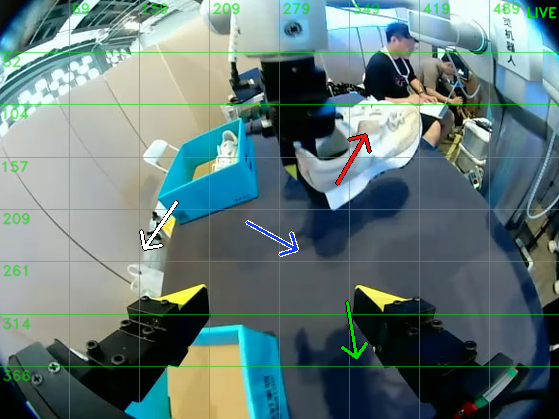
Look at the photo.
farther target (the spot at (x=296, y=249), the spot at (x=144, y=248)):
the spot at (x=144, y=248)
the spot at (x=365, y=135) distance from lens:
0.275 metres
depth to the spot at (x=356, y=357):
0.274 metres
